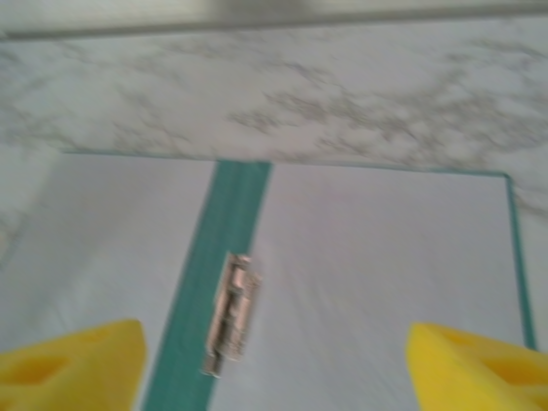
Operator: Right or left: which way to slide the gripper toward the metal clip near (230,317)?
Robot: left
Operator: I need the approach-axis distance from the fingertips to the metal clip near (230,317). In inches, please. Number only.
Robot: 5.7
